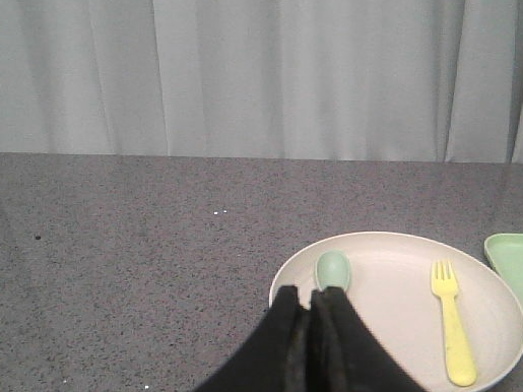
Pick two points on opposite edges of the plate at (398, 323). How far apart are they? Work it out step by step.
Real span ≈ 22.5 cm
Edges: (307, 246), (517, 362)
Span in pixels = √((517 − 307)² + (362 − 246)²) = 240 px
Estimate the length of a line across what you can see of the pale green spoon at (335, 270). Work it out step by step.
Real span ≈ 3.5 cm
Edges: (315, 270), (349, 270)
Span in pixels = 349 − 315 = 34 px
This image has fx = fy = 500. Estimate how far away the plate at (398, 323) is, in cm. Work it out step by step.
Depth = focal length × real span ÷ span in pixels = 500 × 22.5 ÷ 240 = 46.9 cm
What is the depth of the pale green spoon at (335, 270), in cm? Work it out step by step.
Depth = focal length × real span ÷ span in pixels = 500 × 3.5 ÷ 34 = 51.5 cm
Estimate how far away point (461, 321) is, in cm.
46.3
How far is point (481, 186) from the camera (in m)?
0.727
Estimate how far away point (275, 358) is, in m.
0.082
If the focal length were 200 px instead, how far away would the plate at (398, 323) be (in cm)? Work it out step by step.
Depth = focal length × real span ÷ span in pixels = 200 × 22.5 ÷ 240 = 18.8 cm
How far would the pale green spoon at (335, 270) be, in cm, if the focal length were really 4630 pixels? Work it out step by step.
Depth = focal length × real span ÷ span in pixels = 4630 × 3.5 ÷ 34 = 476.6 cm
